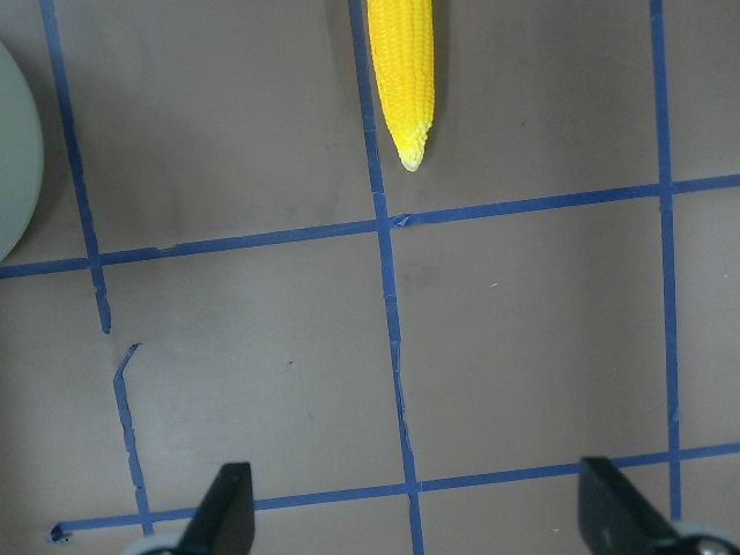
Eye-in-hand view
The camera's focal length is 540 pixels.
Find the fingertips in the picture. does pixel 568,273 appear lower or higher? higher
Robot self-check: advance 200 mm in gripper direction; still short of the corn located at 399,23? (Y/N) Y
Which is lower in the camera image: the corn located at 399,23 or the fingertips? the fingertips
